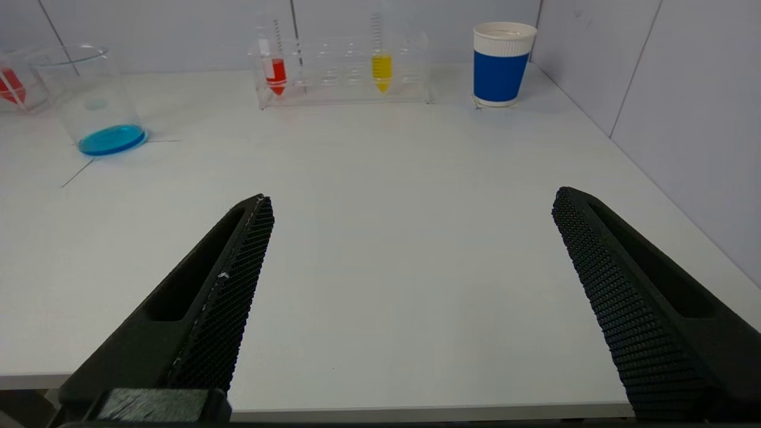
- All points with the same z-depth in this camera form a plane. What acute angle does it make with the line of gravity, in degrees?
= 38
